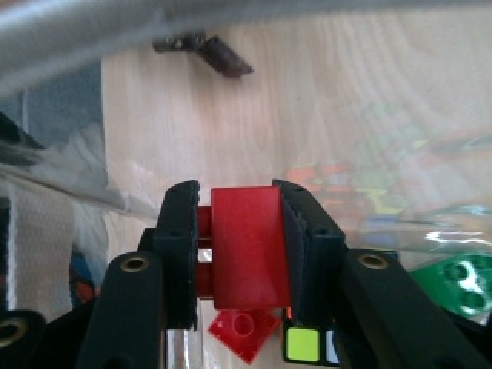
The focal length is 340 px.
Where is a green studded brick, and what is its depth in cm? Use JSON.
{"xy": [474, 283], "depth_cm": 18.2}
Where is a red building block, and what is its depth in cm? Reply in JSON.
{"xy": [251, 248], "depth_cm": 9.1}
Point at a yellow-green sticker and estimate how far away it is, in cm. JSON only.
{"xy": [303, 343], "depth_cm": 15.9}
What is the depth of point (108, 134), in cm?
27.7
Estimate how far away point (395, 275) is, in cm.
6.5
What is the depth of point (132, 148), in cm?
26.9
